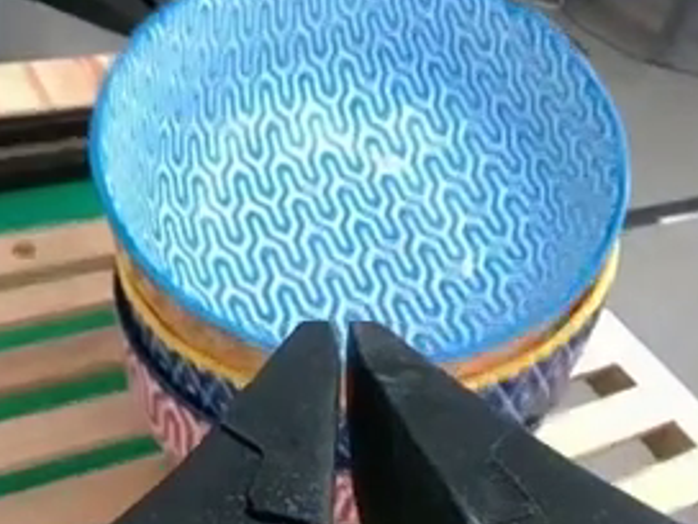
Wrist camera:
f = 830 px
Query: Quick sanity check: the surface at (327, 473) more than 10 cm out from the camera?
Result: no
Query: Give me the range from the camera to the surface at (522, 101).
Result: approximately 21.3 cm
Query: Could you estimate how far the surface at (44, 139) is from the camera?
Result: approximately 62.9 cm
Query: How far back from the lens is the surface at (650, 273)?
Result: approximately 212.5 cm
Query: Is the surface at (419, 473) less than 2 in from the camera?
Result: no
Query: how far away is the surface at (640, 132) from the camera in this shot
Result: approximately 271.0 cm
